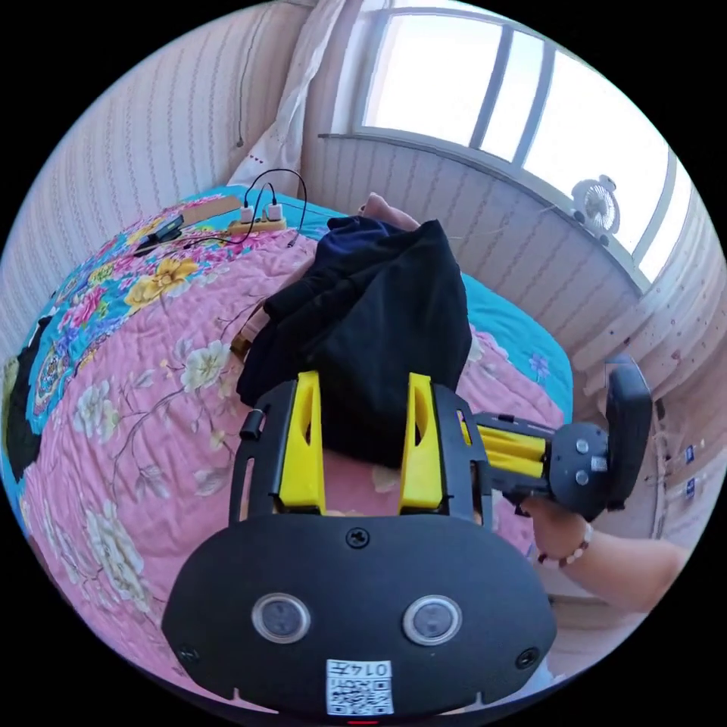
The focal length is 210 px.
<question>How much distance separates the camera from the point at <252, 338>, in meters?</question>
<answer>0.261 m.</answer>
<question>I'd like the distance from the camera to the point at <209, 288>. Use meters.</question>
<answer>0.378 m.</answer>
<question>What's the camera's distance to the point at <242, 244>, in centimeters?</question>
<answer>48.9 cm.</answer>
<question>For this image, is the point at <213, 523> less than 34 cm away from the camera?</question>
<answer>Yes.</answer>
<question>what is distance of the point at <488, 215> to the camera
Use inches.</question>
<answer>29.0 in.</answer>
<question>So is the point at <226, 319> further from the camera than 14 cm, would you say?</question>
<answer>Yes.</answer>
